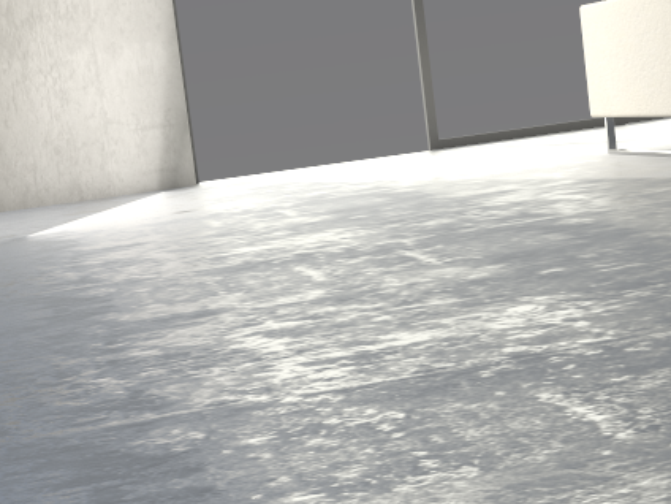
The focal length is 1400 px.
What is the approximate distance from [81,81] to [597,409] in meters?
5.33

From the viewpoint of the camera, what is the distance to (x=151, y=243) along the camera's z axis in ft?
14.1

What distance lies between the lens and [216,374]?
2.15 meters

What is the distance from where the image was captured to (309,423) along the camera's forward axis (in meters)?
1.77

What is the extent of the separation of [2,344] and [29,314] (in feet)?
1.22

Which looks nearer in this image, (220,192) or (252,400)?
(252,400)

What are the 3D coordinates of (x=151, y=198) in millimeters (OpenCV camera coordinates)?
(-831, -239, 6285)

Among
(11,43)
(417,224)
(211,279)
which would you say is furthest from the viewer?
(11,43)

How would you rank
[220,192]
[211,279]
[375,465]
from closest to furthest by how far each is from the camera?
[375,465] < [211,279] < [220,192]

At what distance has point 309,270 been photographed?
10.6ft

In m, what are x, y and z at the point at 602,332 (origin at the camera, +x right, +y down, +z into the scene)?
(0.40, 0.12, 2.13)

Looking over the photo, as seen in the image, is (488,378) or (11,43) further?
(11,43)

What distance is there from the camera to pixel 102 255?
4091mm

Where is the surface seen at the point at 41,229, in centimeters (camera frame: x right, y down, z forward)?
(-113, -9, 535)

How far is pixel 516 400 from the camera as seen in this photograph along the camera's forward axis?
5.81 feet

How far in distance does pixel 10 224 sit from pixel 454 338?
3.91 metres

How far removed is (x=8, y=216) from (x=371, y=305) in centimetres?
399

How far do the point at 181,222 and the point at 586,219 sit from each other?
1.77 metres

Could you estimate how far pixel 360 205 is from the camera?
15.4ft

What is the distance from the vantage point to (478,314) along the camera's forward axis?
2.40m

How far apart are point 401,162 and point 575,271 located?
3.96 meters

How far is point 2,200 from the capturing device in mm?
6651
